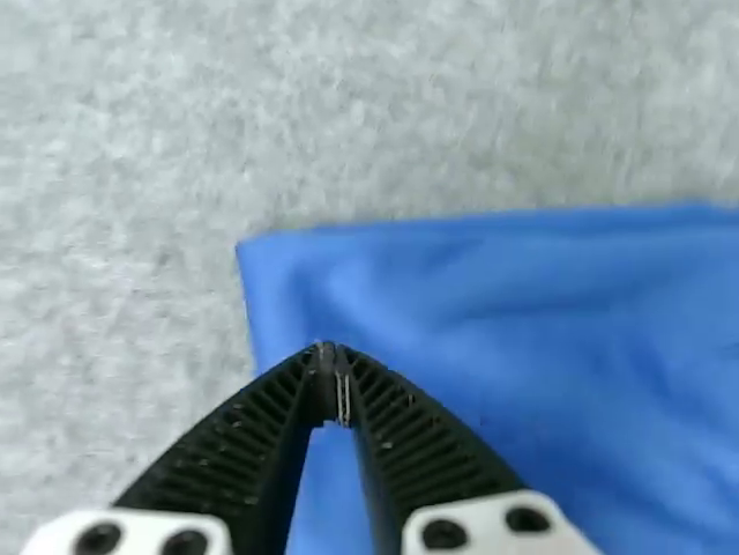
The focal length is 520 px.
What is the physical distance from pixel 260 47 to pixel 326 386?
132 millimetres

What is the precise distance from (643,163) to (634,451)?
9.9cm

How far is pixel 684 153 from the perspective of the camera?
0.183 m

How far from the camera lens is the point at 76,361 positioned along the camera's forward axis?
0.181m

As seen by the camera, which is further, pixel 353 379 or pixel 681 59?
pixel 681 59

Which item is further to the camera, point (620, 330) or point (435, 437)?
point (620, 330)

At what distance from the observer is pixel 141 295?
0.183 m

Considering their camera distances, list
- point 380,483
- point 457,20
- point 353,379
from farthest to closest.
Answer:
point 457,20, point 353,379, point 380,483

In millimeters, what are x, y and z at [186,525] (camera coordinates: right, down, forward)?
(-23, 35, 73)

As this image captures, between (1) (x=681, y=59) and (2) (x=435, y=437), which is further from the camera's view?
(1) (x=681, y=59)

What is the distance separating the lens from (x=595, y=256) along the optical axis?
0.178 meters

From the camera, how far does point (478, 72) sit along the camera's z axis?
177 mm

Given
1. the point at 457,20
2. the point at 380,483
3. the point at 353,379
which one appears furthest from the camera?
the point at 457,20

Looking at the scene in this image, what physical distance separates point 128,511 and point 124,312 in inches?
4.64

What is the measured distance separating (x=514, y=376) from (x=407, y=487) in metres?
0.107

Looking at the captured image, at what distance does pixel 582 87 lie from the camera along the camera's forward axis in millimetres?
179

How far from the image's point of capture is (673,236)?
0.176 metres

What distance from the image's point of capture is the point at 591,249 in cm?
17.8

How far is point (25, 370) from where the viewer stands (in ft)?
0.595

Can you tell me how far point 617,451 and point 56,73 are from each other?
0.237 metres

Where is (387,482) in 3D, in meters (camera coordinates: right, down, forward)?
(0.005, 0.034, 0.084)

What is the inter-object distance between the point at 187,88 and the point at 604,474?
20.0 cm

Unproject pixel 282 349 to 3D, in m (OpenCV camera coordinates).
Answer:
(-0.024, 0.026, 0.171)
